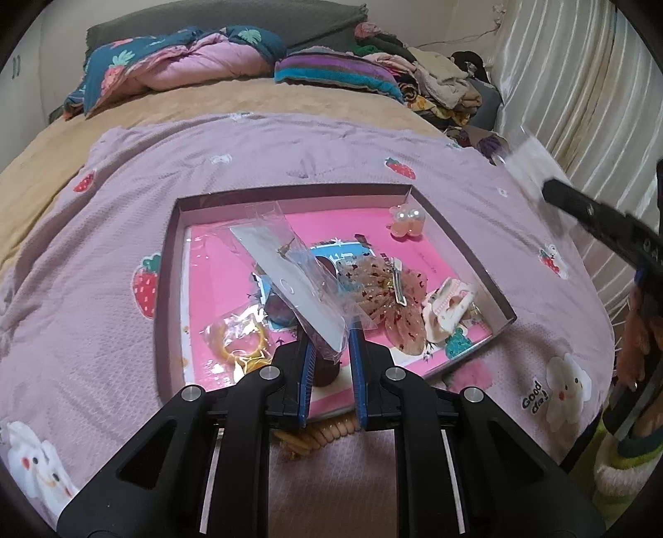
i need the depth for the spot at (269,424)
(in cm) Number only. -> 6.4
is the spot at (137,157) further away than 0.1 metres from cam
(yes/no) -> Yes.
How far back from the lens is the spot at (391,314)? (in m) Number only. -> 0.201
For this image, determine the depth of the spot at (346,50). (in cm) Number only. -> 142.6
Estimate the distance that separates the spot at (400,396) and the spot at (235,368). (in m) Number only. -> 0.130
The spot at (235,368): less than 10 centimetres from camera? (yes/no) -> No.
